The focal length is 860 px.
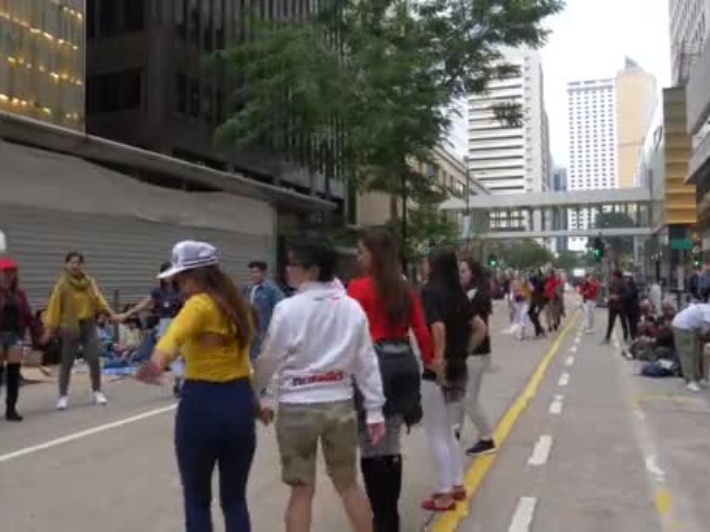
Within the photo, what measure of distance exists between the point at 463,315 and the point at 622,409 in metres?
5.32

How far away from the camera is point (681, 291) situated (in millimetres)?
25181

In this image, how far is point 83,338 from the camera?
10.9 m

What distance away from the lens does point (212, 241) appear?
24.2 metres

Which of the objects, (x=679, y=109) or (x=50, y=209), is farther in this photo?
(x=679, y=109)

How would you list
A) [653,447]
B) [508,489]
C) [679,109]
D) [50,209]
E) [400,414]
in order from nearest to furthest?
[400,414]
[508,489]
[653,447]
[50,209]
[679,109]

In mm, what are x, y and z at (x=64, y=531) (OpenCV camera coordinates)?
(-1837, 1679, 5421)

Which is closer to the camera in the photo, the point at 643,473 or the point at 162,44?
the point at 643,473

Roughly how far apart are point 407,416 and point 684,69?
50643 millimetres

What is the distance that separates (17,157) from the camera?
1613 centimetres

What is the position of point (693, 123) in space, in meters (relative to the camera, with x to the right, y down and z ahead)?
(13.71, -5.77, 34.94)

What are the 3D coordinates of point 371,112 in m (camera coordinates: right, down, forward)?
(0.43, -4.00, 22.43)

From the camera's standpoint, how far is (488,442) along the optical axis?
7781 mm

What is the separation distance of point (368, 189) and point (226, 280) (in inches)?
847

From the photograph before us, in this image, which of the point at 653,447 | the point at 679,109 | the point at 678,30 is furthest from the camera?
the point at 678,30

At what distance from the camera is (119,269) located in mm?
19483

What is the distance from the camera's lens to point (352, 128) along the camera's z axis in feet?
76.8

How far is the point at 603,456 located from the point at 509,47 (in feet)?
63.2

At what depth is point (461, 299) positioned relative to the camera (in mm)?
5964

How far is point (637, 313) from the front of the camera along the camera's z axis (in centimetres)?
1936

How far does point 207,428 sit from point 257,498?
2.63 m

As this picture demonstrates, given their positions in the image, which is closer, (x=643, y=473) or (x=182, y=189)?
(x=643, y=473)

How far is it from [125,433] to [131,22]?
2288 centimetres
